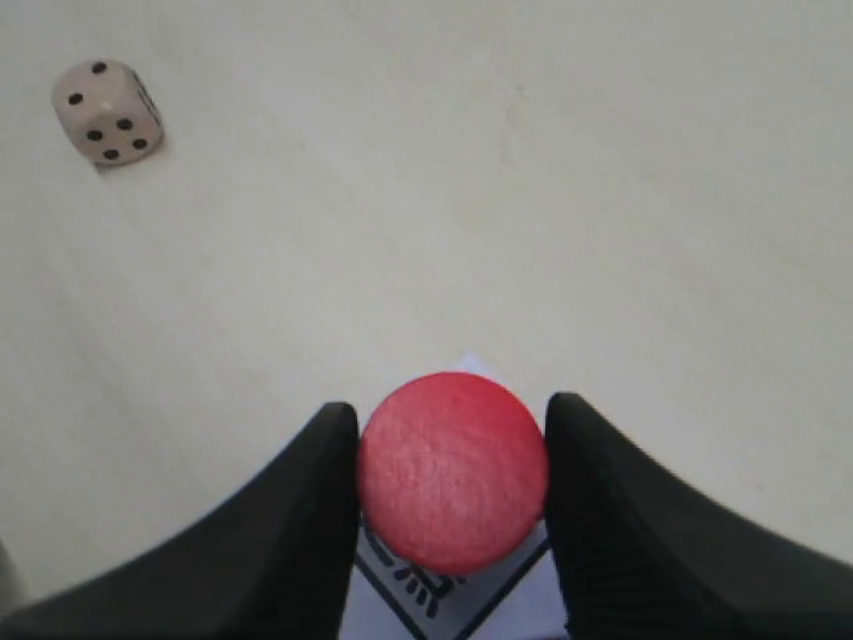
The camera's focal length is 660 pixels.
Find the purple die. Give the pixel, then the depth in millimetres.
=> This image doesn't seem to have a purple die in it.
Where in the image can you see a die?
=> (108, 111)
